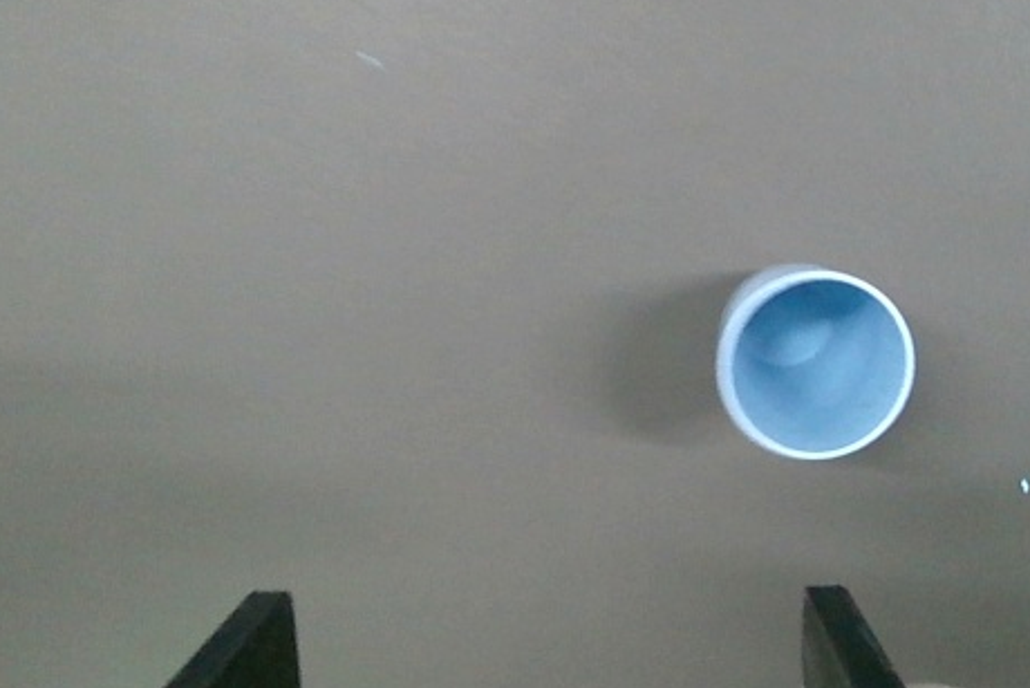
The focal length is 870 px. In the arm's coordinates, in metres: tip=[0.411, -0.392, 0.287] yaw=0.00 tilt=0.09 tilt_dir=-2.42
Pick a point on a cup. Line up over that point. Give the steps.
Cup: at (816, 364)
Spot straight below the gripper: (625, 352)
Offset right in the image ≈ 0.097 m
Offset up in the image ≈ -0.006 m
Image right, in the arm's axes = (cos(yaw), sin(yaw)) = (cos(0.00), sin(0.00)) = (1.000, 0.000)
Image up, in the arm's axes = (-sin(yaw), cos(yaw)) = (0.000, 1.000)
Move = offset right × image right + offset up × image up = 0.097 × (1.000, 0.000) + (-0.006) × (0.000, 1.000) = (0.097, -0.006) m
New position = tip + move = (0.411, -0.392) + (0.097, -0.006) = (0.508, -0.398) m
Distance to move = √(0.097² + (-0.006)²) = 0.097 m
Lined up already (within 0.02 m)? 0.097 ≥ 0.02, so no
